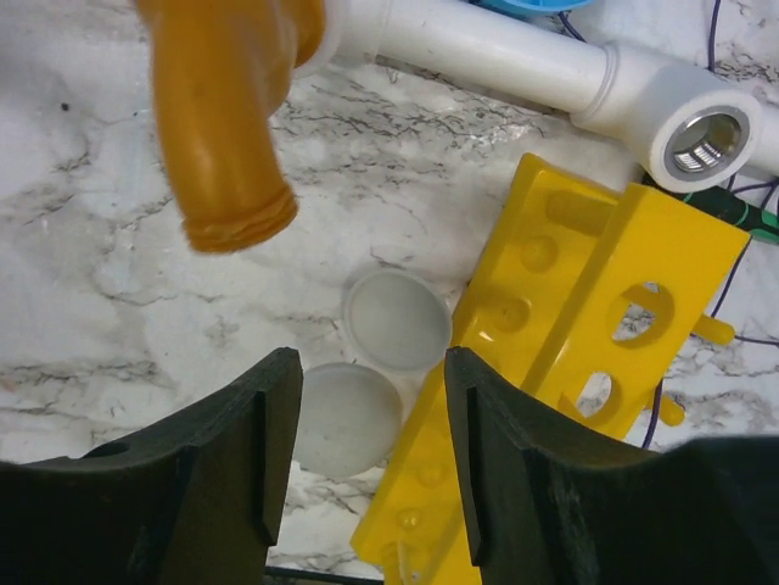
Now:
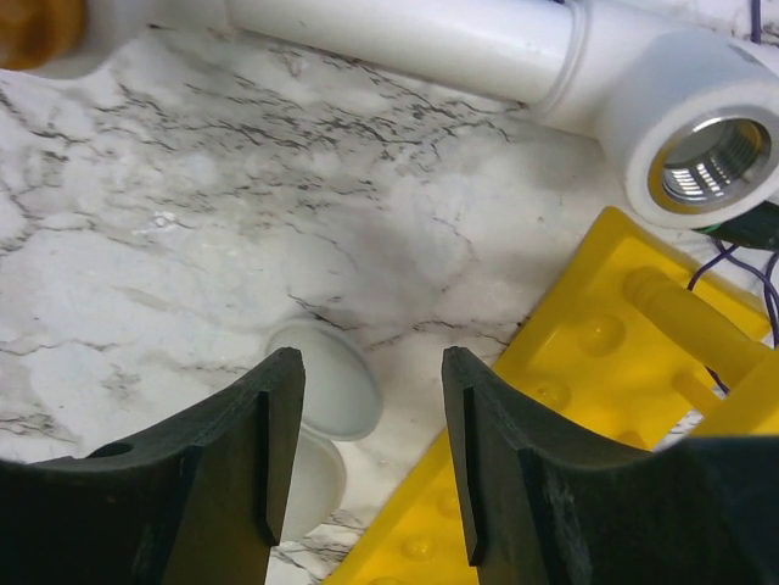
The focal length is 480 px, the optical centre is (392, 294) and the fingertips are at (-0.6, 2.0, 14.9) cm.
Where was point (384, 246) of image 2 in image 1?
[447, 215]
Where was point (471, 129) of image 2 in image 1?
[517, 127]
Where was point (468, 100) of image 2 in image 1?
[516, 105]
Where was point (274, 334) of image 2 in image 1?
[358, 287]
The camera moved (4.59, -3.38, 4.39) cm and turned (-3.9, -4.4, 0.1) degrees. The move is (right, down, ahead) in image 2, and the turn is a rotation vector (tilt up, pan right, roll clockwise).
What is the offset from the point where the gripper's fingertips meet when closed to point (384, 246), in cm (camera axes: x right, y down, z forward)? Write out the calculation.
Match in image 1: (447, 215)
Lens distortion: small
Without the rotation = (447, 215) rotated by (3.9, 4.4, -0.1) degrees = (486, 180)
Parallax in x = 486 - 384 = 102 px
Pixels from centre = 486 - 392 = 94 px
Depth = (focal length × move right - pixels from centre × move ahead) / parallax = (480 × 4.59 - 94 × 4.39) / 102 = (2203.2 - 412.66) / 102 = 1790.54 / 102 = 17.6 cm
Right of the camera = (x - centre x) × depth / focal length = (384 - 392) × 17.6 / 480 = -0.3 cm
Down from the camera = (y - centre y) × depth / focal length = (246 - 294) × 17.6 / 480 = -1.8 cm
From the fingertips = (right, down, depth) - fingertips = (-0.3, -1.8, 17.6) - (-0.6, 2.0, 14.9) = (0.3, -3.8, 2.7) cm
Would closing now pinch that exact spot? no
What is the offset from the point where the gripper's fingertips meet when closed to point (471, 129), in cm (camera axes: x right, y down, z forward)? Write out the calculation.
Match in image 1: (517, 127)
Lens distortion: small
Without the rotation = (517, 127) rotated by (3.9, 4.4, -0.1) degrees = (561, 85)
Parallax in x = 561 - 471 = 90 px
Pixels from centre = 561 - 392 = 169 px
Depth = (focal length × move right - pixels from centre × move ahead) / parallax = (480 × 4.59 - 169 × 4.39) / 90 = (2203.2 - 741.91) / 90 = 1461.29 / 90 = 16.2 cm
Right of the camera = (x - centre x) × depth / focal length = (471 - 392) × 16.2 / 480 = 2.7 cm
Down from the camera = (y - centre y) × depth / focal length = (129 - 294) × 16.2 / 480 = -5.6 cm
From the fingertips = (right, down, depth) - fingertips = (2.7, -5.6, 16.2) - (-0.6, 2.0, 14.9) = (3.3, -7.6, 1.3) cm
Would closing now pinch that exact spot? no
